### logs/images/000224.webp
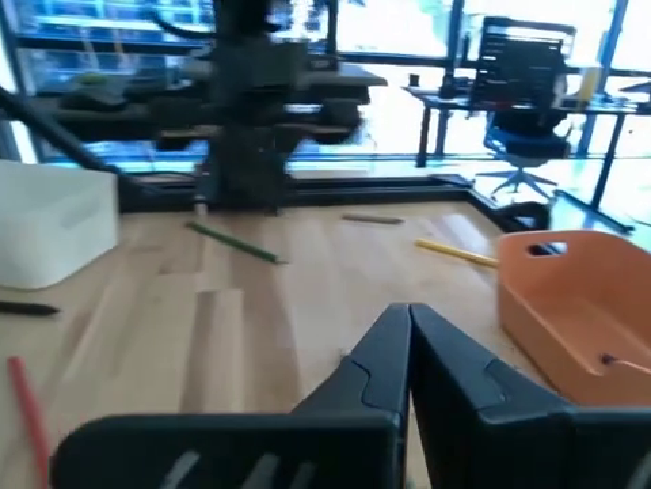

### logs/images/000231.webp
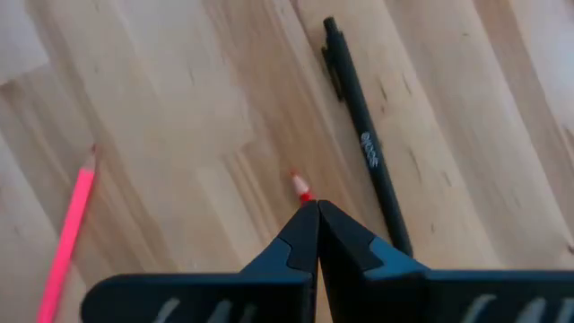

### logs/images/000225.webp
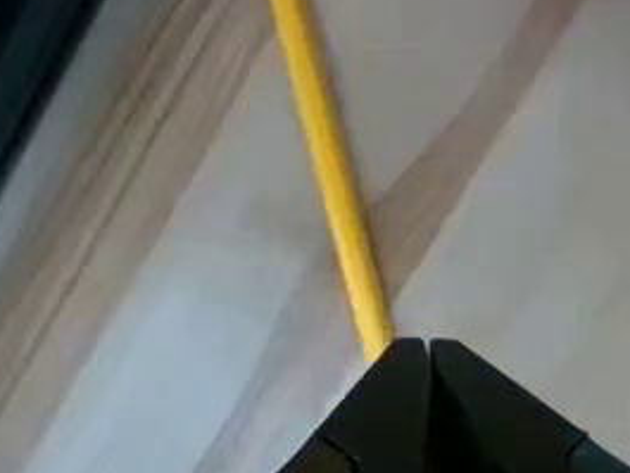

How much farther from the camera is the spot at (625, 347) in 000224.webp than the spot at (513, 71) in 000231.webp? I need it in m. 0.22
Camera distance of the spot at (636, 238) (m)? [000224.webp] 2.63
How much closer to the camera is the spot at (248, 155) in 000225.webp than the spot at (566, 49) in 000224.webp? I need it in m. 2.02
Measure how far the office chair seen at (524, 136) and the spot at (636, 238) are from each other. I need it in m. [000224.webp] 0.98
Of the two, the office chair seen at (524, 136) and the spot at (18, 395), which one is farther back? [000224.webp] office chair seen at (524, 136)
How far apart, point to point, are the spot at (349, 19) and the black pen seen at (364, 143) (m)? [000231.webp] 0.07
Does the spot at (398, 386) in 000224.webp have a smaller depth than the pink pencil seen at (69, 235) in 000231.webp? yes
